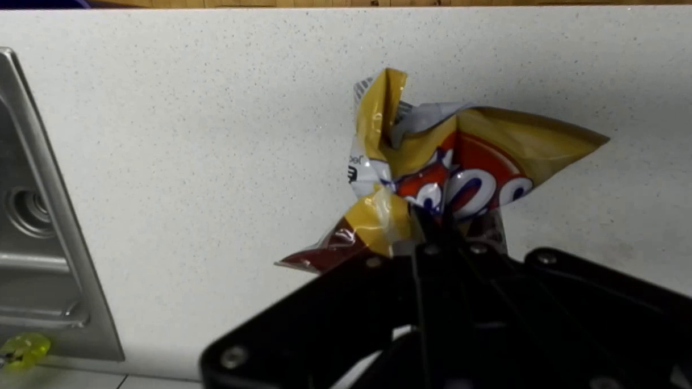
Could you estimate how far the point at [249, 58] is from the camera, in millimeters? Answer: ~484 millimeters
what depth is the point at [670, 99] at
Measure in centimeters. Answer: ~43.3 centimeters
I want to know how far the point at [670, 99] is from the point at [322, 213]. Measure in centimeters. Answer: ~41.3 centimeters
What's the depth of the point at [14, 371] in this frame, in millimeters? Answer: ~727 millimeters
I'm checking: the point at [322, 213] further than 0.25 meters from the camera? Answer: yes
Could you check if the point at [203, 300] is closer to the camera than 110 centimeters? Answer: yes
